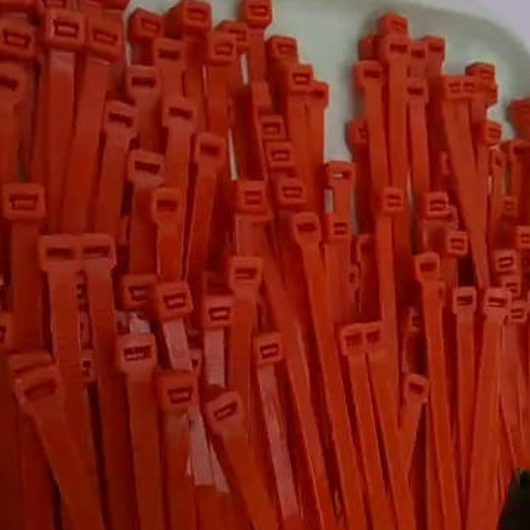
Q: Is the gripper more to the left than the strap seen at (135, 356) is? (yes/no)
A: no
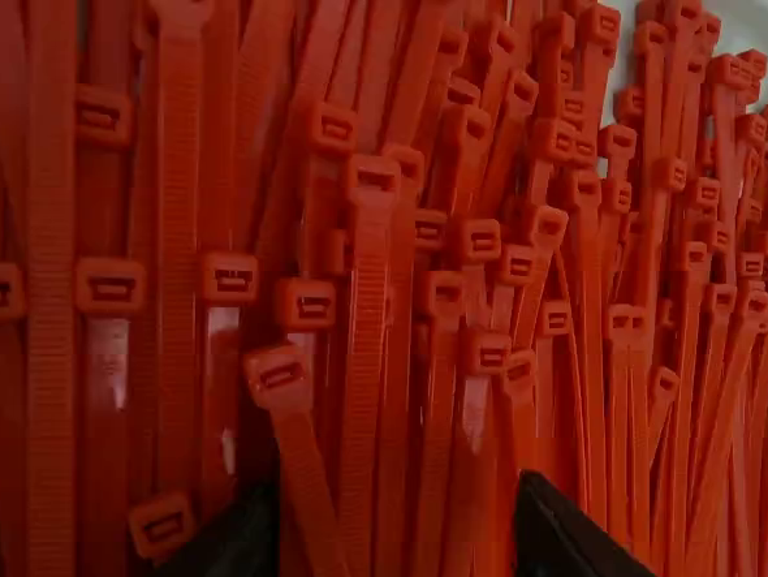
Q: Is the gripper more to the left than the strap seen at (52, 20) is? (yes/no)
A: no
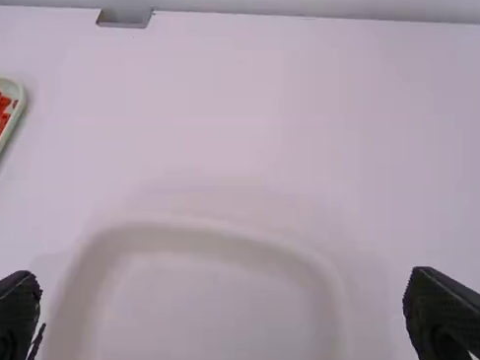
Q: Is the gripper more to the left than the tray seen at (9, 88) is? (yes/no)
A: no
